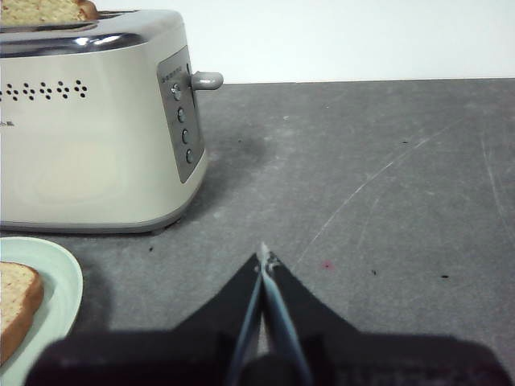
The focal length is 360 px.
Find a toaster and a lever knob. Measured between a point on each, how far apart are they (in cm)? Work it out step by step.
Toaster: pixel (89, 121), depth ≈ 27.8 cm
Lever knob: pixel (205, 79), depth ≈ 34.4 cm
Difference across the image ≈ 9.4 cm
Depth difference = 34.4 - 27.8 = 6.6 cm
Distance = sqrt(difference across the image^2 + depth difference^2) = sqrt(9.4^2 + 6.6^2) = 11.5 cm
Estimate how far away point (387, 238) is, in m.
0.326
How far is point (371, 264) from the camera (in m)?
0.300
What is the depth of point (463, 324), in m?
0.248
